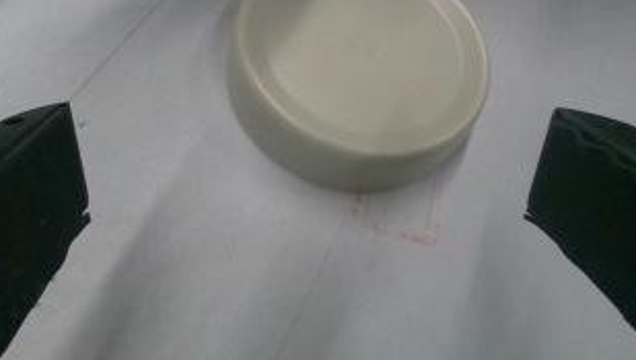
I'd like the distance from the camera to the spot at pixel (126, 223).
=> 0.122 m
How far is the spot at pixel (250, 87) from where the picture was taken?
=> 0.128 m
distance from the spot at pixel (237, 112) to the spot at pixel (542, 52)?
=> 0.122 m
